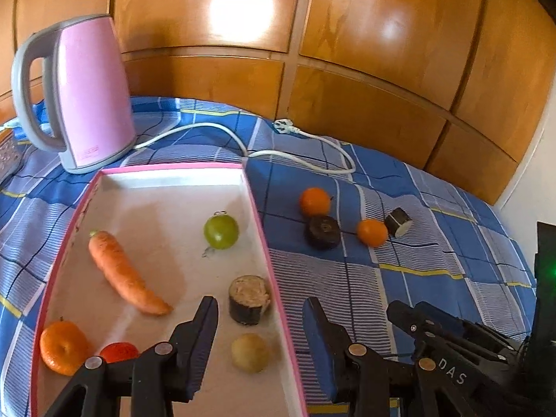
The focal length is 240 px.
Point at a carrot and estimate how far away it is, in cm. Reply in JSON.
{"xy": [109, 256], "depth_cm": 17.0}
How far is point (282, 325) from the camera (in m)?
0.16
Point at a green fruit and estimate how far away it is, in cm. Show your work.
Pixel: (220, 228)
Endpoints: (211, 216), (231, 246)
Span in the image = √((231 − 211)² + (246 − 216)²) = 36 px
Actual span ≈ 3.2 cm
Distance = focal length × actual span / span in the image = 240 × 3.2 / 36 = 21.3 cm
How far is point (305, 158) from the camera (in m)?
0.37
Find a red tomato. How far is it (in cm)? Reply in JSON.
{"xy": [115, 352], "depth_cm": 12.7}
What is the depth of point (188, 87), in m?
0.40
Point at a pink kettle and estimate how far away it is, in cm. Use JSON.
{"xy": [85, 83], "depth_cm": 20.3}
